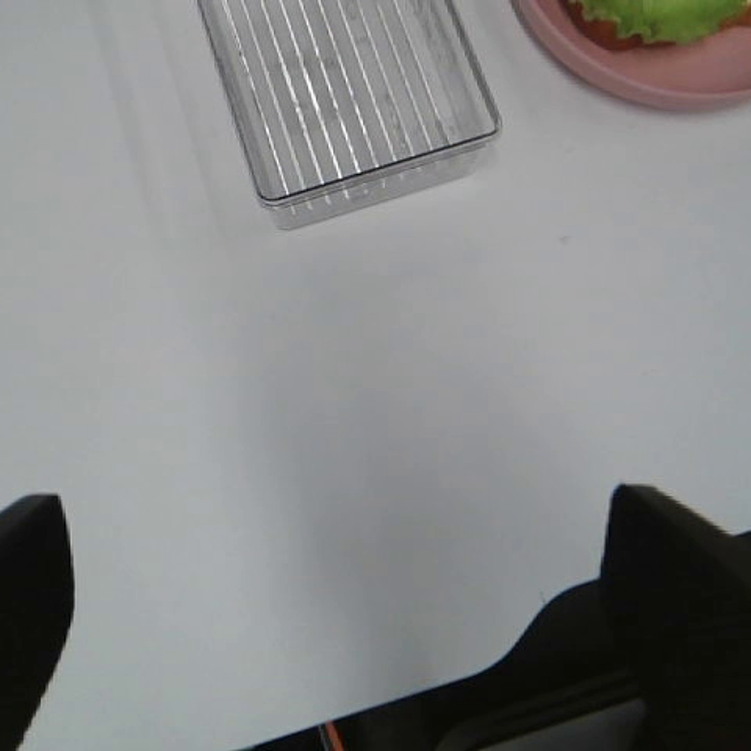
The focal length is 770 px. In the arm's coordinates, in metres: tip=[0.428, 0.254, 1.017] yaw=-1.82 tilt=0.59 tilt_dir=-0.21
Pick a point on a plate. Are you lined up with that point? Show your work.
Plate: at (736, 66)
Going straight down, the gripper lands at: (335, 525)
Error right in the image: about 0.228 m
Error up in the image: about 0.261 m
Image right, in the arm's axes = (cos(yaw), sin(yaw)) = (cos(-1.82), sin(-1.82)) = (-0.247, -0.969)
Image up, in the arm's axes = (-sin(yaw), cos(yaw)) = (0.969, -0.247)
Move = error right * image right + error up * image up = 0.228 * (-0.247, -0.969) + 0.261 * (0.969, -0.247) = (0.197, -0.285) m
Target = tip + move = (0.428, 0.254) + (0.197, -0.285) = (0.625, -0.031) m
Length of the move = sqrt(0.197^2 + (-0.285)^2) = 0.346 m
Lined up (within 0.02 m)? 0.346 >= 0.02, so no
